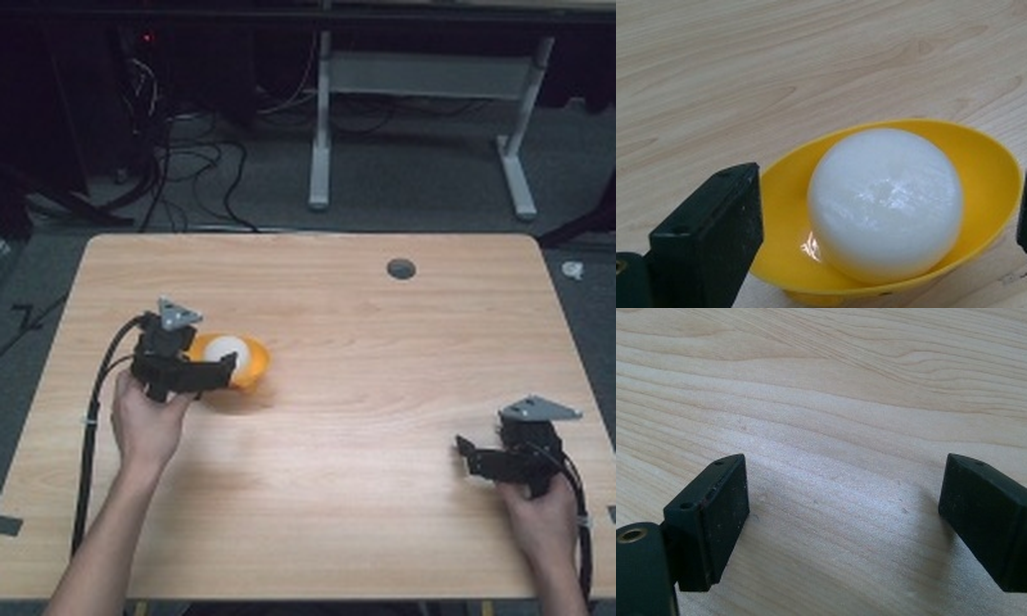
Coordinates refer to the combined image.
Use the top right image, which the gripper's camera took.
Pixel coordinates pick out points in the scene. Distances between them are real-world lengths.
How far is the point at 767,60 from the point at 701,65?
0.162 ft

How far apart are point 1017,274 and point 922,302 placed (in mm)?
53

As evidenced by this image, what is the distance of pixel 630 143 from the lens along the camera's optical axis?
0.825ft

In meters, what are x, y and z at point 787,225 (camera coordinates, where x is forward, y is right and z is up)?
(0.172, -0.015, -0.033)

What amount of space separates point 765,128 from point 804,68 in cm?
5.9

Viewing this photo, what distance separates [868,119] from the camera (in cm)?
24.7

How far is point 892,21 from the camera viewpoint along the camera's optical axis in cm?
30.0

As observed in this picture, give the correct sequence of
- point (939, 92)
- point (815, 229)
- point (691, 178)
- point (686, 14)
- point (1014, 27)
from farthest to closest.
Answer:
point (686, 14), point (1014, 27), point (939, 92), point (691, 178), point (815, 229)

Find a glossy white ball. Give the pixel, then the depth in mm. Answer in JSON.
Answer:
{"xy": [885, 205], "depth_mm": 141}

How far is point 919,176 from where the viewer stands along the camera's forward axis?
146mm

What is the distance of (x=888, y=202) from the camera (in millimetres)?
142

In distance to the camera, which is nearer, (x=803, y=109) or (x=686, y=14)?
(x=803, y=109)

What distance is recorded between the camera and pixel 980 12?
0.299 meters

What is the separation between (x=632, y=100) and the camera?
272 millimetres

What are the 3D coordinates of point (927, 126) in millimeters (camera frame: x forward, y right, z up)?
(174, 52, 13)

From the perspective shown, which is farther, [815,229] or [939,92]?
[939,92]

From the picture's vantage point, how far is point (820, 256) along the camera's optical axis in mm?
164

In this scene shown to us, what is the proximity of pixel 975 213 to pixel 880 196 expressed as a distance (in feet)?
0.162

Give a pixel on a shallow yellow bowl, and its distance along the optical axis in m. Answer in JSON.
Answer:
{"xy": [990, 185], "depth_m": 0.163}
